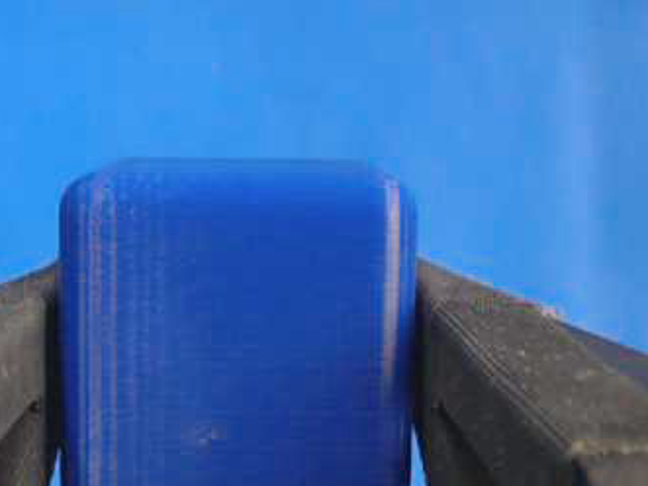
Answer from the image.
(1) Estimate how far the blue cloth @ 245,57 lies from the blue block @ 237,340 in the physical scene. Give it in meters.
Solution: about 0.270 m
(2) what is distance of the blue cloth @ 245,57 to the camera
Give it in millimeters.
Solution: about 396 mm
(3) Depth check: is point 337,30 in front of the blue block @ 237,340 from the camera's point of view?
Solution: no
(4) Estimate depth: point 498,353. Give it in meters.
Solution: about 0.121 m
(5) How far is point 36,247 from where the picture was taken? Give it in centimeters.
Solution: about 39.1 cm
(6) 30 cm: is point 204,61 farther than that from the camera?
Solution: yes
